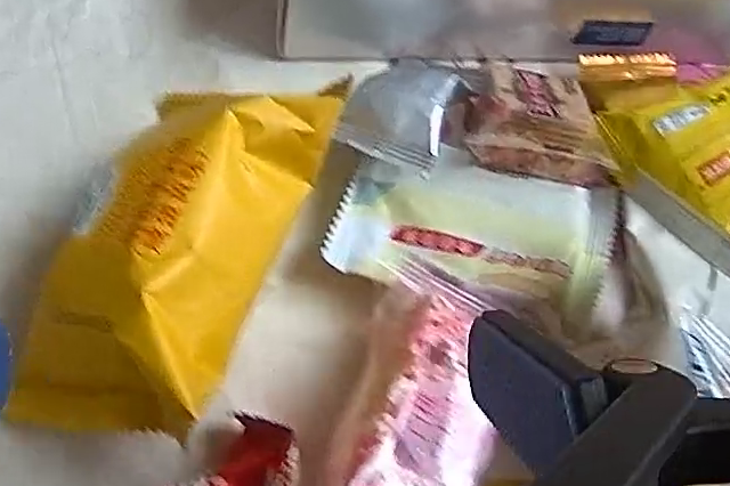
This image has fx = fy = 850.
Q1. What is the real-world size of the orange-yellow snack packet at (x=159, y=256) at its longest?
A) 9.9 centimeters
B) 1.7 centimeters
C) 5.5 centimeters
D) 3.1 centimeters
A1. A)

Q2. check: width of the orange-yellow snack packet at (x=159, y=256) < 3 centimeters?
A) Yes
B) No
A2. B)

